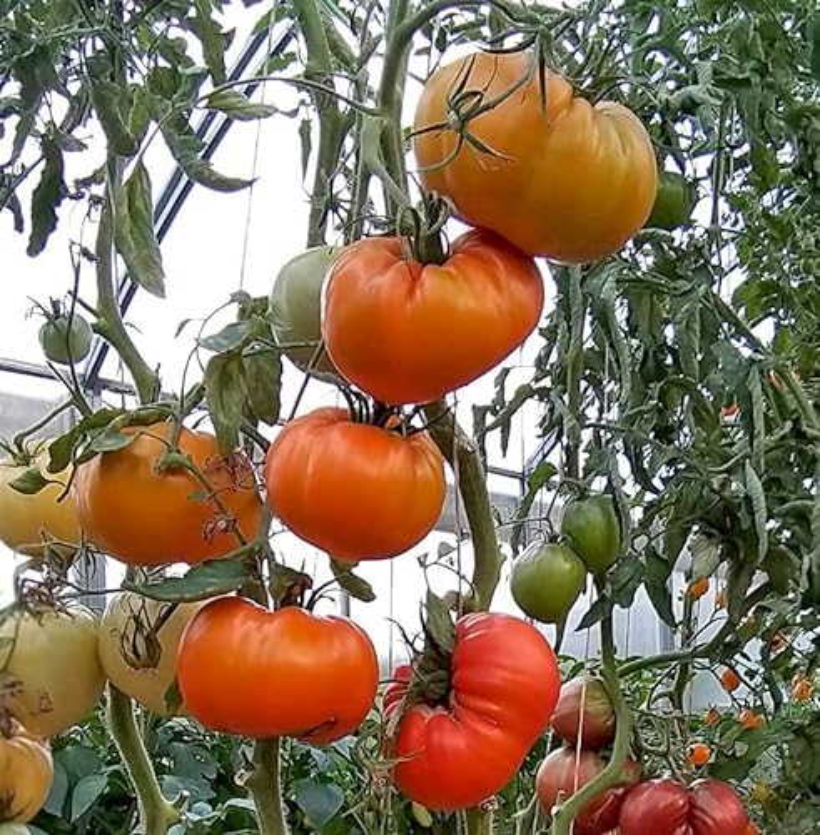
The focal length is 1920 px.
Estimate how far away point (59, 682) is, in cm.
101.6
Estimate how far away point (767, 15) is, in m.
1.335
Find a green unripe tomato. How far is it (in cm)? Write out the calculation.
Pixel: (301, 308)
Edges: (301, 369), (303, 253)
Size in pixels = √((303 − 301)² + (369 − 253)²) = 116 px
Real size ≈ 5.8 cm
Depth = focal length × real size / size in pixels = 1920 × 5.8 / 116 = 96.0 cm
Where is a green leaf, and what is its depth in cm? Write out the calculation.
Pixel: (139, 232)
Edges: (134, 166), (152, 294)
Size in pixels = √((152 − 134)² + (294 − 166)²) = 129 px
Real size ≈ 6.7 cm
Depth = focal length × real size / size in pixels = 1920 × 6.7 / 129 = 99.7 cm
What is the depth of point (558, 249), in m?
0.932
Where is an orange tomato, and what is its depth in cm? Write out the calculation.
Pixel: (535, 159)
Edges: (421, 96), (647, 217)
Size in pixels = √((647 − 421)² + (217 − 96)²) = 256 px
Real size ≈ 12.3 cm
Depth = focal length × real size / size in pixels = 1920 × 12.3 / 256 = 92.2 cm
